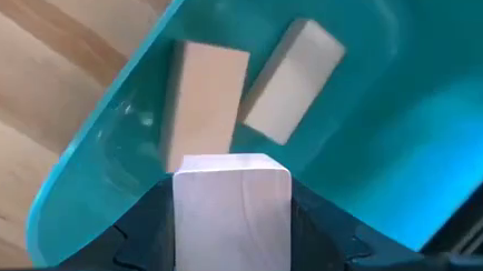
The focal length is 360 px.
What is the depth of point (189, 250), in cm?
9.4
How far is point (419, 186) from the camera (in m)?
0.169
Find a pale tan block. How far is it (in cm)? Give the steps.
Pixel: (308, 53)
Edges: (259, 130), (323, 30)
Span in the image = √((323 − 259)² + (130 − 30)²) = 119 px
True span ≈ 6.0 cm
Depth = focal length × true span ÷ span in the image = 360 × 6.0 ÷ 119 = 18.2 cm
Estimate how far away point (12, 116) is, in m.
0.176
